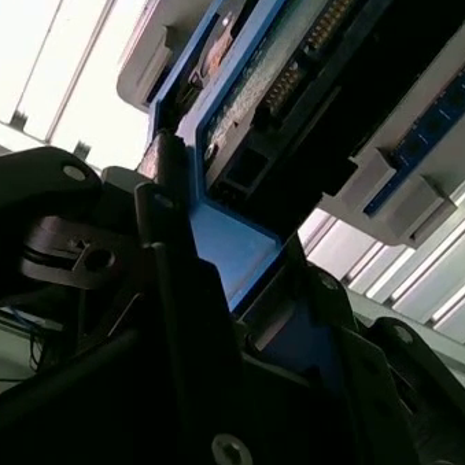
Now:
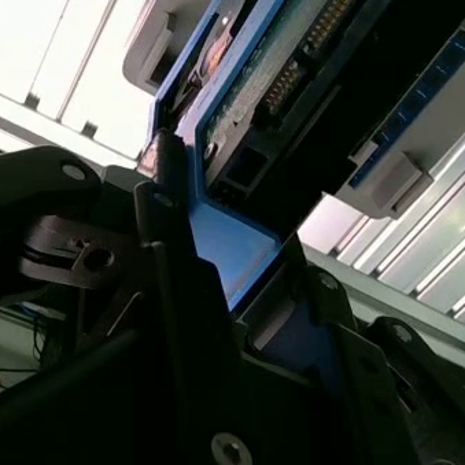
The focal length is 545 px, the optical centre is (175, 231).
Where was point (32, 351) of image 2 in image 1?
[28, 362]
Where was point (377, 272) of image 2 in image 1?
[391, 300]
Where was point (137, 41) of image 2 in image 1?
[133, 56]
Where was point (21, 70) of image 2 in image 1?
[5, 87]
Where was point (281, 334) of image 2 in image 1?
on the gripper
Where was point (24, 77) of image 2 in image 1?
[9, 94]
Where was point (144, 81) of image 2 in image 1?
[140, 102]
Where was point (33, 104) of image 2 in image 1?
[20, 124]
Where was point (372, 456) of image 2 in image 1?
on the gripper
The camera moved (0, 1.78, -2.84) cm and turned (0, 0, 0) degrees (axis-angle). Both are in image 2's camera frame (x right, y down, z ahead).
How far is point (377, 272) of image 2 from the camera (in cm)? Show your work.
Same point in image 1: (391, 300)
Lens distortion: small
With the camera's turn undone = (391, 300) rotated by (0, 0, 0) degrees = (391, 300)
Disparity in y = 300 - 272 = 28 px
Pixels from centre = 300 - 231 = 69 px
Depth = (focal length · move down - pixels from centre · move ahead) / disparity = (545 · 1.78 - 69 · (-2.84)) / 28 = (970.1 - (-195.96)) / 28 = 1166.06 / 28 = 41.6 cm
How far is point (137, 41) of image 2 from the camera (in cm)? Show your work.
Same point in image 1: (133, 56)
Lens distortion: small
With the camera's turn undone = (133, 56) rotated by (0, 0, 0) degrees = (133, 56)
Disparity in y = 56 - 41 = 15 px
Pixels from centre = 56 - 231 = -175 px
Depth = (focal length · move down - pixels from centre · move ahead) / disparity = (545 · 1.78 - (-175) · (-2.84)) / 15 = (970.1 - 497) / 15 = 473.1 / 15 = 31.5 cm
